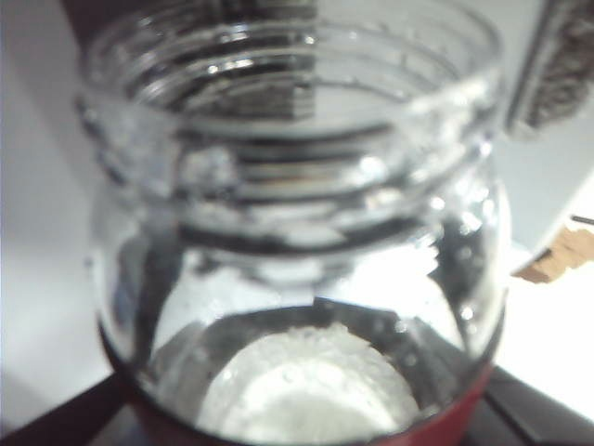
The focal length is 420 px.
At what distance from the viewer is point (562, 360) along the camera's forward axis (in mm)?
218

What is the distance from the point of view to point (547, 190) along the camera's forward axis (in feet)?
0.75

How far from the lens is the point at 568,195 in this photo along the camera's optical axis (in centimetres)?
22.0

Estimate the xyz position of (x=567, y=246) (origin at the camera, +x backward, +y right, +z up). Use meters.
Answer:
(-0.258, 0.160, -0.014)

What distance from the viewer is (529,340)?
225 mm

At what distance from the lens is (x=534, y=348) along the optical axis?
0.22m

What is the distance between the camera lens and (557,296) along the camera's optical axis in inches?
9.40

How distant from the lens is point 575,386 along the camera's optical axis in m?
0.21

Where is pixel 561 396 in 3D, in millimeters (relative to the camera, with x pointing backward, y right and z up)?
(-208, 126, -85)

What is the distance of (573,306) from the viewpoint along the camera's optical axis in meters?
0.23

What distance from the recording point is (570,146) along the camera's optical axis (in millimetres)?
204

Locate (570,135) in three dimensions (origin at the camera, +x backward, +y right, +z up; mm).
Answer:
(-200, 125, 42)
